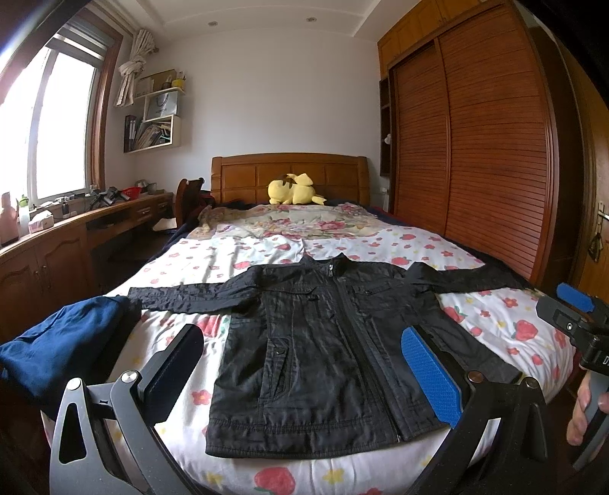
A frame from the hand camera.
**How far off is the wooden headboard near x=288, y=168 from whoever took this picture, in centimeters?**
Approximately 199.8cm

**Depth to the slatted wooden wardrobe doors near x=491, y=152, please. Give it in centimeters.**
Approximately 75.5cm

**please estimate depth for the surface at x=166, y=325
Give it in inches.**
Approximately 15.6in

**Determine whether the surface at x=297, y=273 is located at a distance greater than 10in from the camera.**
Yes

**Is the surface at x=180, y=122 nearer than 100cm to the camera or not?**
No

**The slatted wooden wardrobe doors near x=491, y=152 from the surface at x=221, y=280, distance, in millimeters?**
Approximately 1251mm

